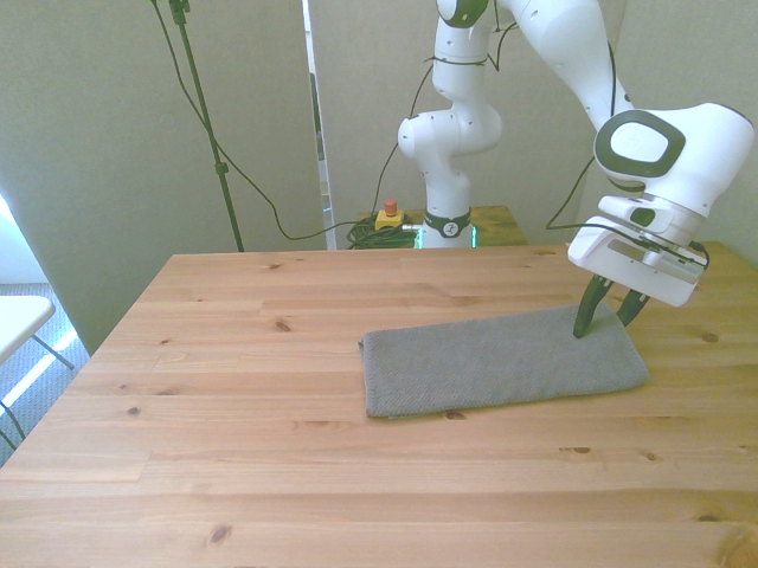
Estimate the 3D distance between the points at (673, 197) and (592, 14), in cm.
28.8
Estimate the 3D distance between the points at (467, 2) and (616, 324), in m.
0.567
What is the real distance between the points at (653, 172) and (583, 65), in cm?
22.5
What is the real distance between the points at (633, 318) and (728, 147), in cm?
25.4
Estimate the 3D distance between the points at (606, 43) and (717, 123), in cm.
22.3
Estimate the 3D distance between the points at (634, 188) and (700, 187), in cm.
14.1
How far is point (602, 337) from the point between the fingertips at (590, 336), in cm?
2.5
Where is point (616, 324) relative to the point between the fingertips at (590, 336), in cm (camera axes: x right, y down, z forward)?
3.6, -1.9, -0.8
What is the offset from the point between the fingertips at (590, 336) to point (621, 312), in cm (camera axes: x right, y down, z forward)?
4.2, -3.6, -0.8
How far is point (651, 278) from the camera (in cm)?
65.4
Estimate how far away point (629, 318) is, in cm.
68.4
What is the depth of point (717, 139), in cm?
57.3
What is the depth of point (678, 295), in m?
0.669
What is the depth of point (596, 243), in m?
0.619
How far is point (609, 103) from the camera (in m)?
0.735
